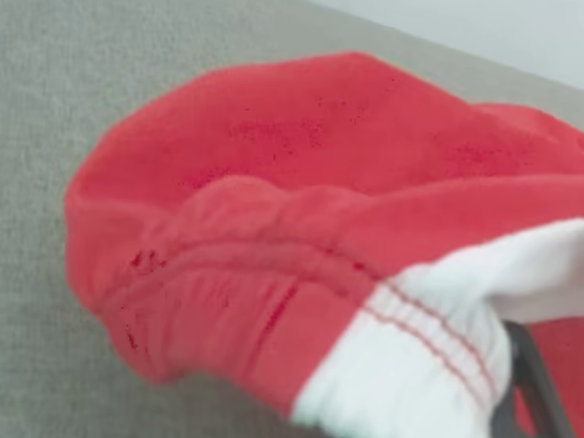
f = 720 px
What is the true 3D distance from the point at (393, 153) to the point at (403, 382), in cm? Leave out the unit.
12.3
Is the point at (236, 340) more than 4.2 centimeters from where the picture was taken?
yes
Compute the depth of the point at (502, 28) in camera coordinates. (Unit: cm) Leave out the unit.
62.5
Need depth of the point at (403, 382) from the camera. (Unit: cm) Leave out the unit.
7.8
